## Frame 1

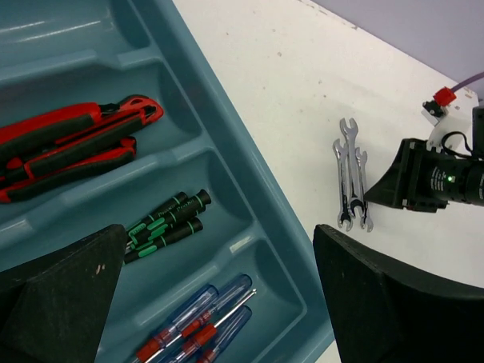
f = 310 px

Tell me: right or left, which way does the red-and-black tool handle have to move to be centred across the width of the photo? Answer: right
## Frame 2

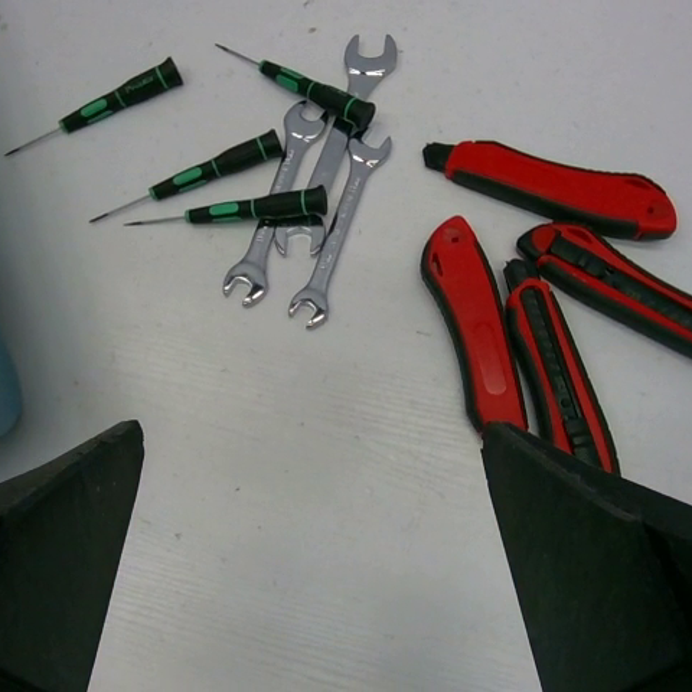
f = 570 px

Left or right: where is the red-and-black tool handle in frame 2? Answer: right
